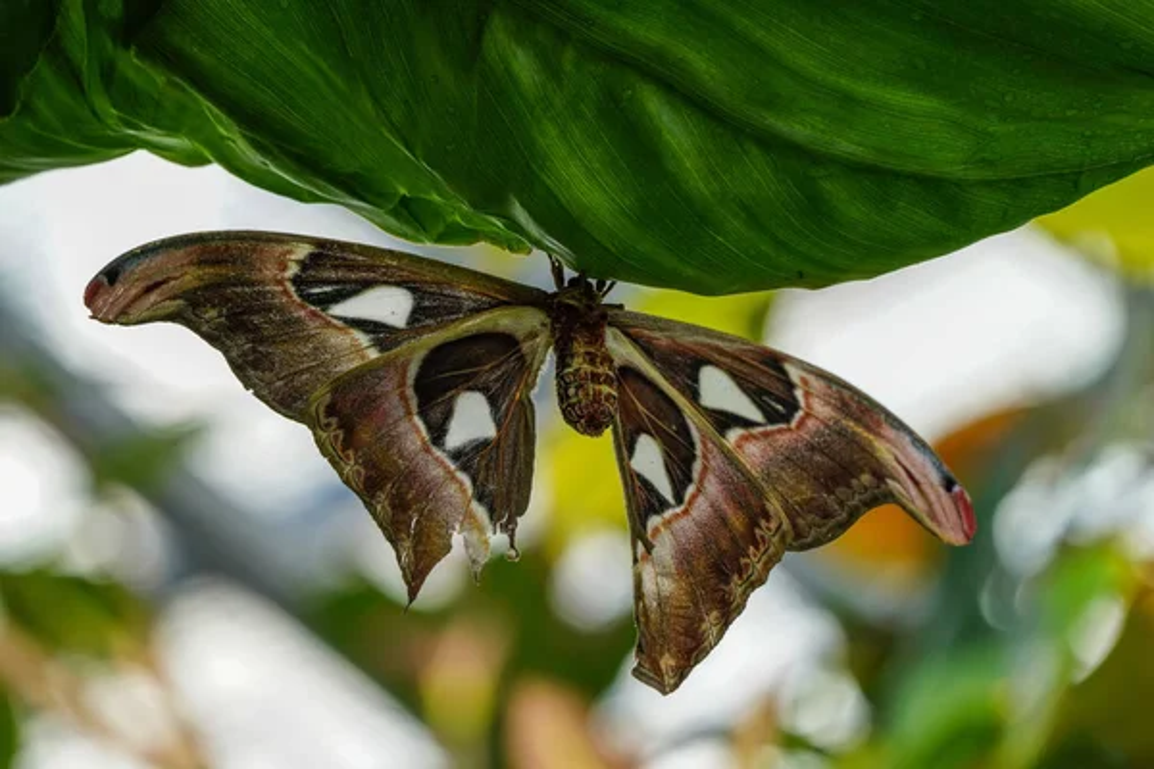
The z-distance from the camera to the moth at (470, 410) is 56.3 centimetres.
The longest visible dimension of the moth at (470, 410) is 21.0 centimetres.
